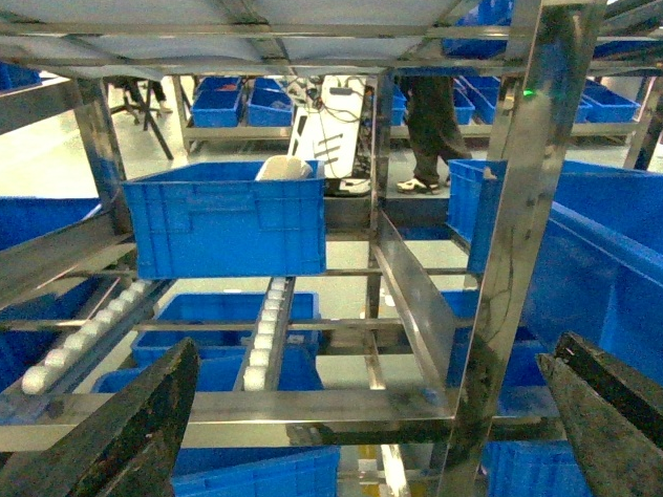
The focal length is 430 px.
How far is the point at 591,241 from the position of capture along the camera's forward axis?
1.262 feet

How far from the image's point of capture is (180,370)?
88 mm

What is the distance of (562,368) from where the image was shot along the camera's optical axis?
0.096 metres

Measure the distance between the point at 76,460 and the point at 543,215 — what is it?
0.313m

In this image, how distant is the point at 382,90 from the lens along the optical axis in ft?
3.163

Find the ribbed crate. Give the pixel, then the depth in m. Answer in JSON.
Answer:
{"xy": [227, 221], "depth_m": 0.681}

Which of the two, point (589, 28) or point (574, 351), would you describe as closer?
point (574, 351)

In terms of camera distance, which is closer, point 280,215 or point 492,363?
point 492,363

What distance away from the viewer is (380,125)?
0.989 meters

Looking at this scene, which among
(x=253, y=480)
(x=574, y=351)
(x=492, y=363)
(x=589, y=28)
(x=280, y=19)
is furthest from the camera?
(x=253, y=480)

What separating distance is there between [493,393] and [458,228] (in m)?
0.688

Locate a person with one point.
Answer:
(435, 134)

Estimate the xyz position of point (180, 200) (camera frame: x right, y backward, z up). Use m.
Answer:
(-0.234, -0.668, 0.074)

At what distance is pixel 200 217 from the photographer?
2.224ft

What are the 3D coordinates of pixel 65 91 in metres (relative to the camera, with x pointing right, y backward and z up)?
(-0.547, -0.891, 0.324)

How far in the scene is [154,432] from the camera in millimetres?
79

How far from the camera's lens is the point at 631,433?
0.247 ft

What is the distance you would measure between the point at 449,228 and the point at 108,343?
0.813 meters

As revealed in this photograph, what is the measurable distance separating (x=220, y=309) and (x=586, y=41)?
118.2 centimetres
